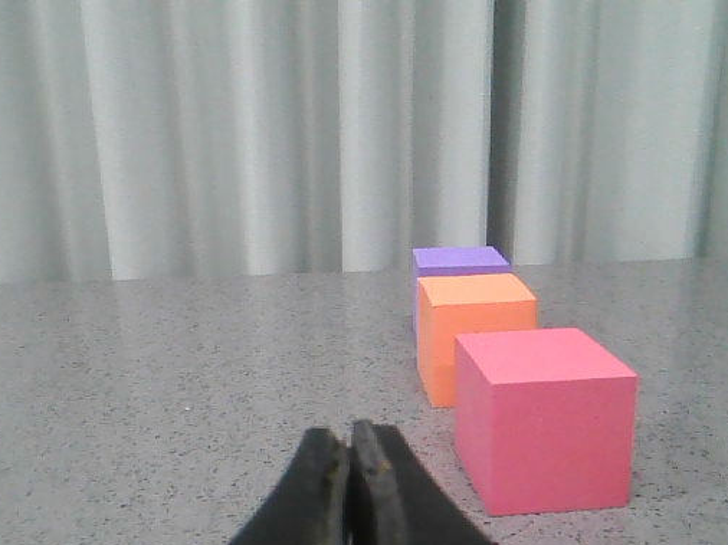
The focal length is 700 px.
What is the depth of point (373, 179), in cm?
69.5
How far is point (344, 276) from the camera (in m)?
0.69
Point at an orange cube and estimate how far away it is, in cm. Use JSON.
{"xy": [485, 302], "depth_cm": 38.3}
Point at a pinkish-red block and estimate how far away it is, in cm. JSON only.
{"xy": [546, 399], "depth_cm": 28.2}
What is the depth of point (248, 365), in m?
0.47
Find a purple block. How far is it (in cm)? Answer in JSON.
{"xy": [430, 259], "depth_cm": 49.0}
